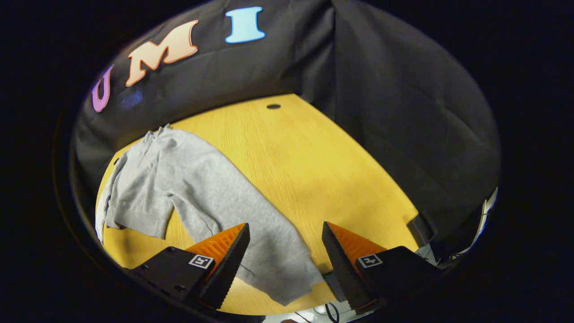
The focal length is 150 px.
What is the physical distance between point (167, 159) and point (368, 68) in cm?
88.2

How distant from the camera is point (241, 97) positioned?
22.64 inches

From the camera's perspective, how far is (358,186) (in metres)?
0.26

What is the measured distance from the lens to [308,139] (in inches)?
14.76

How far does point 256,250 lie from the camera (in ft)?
0.58

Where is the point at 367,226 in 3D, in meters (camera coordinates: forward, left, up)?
(0.201, -0.137, -0.120)

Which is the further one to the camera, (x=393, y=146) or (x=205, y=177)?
(x=393, y=146)

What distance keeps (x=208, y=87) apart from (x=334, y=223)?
69.6 cm

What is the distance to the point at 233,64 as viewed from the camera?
0.43m

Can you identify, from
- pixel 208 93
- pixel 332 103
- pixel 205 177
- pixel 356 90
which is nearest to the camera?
pixel 205 177

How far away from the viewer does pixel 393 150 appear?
56.1 centimetres

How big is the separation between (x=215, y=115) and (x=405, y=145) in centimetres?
85.3

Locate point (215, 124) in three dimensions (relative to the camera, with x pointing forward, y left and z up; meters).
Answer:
(0.455, 0.260, 0.169)

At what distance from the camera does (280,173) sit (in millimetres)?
292

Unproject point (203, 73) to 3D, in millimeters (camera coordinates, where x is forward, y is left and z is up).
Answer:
(404, 355, 438)

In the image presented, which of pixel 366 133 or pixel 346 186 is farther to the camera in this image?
pixel 366 133

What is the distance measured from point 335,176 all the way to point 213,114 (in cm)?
55.7

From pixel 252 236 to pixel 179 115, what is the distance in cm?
68.4

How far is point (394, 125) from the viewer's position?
19.70 inches

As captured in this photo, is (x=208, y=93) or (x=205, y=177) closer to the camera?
(x=205, y=177)

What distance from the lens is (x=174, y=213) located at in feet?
0.68

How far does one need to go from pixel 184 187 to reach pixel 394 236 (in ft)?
1.34

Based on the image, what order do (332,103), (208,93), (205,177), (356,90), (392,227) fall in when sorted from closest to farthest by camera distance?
(392,227) → (205,177) → (208,93) → (356,90) → (332,103)
